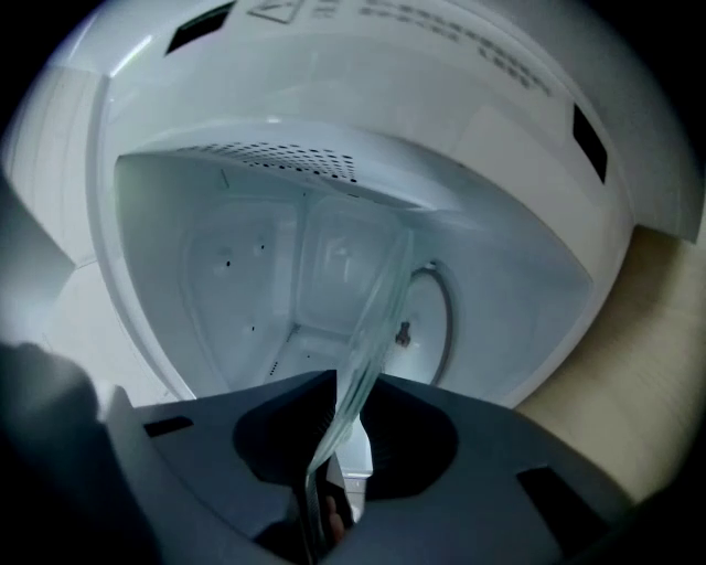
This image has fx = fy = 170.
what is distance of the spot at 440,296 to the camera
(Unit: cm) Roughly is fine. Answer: 15 centimetres.
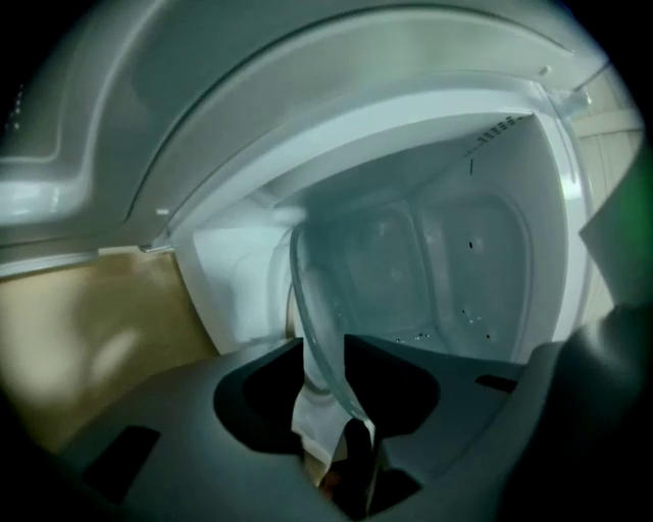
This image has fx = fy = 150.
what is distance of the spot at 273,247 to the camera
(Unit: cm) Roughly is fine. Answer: 13 centimetres.
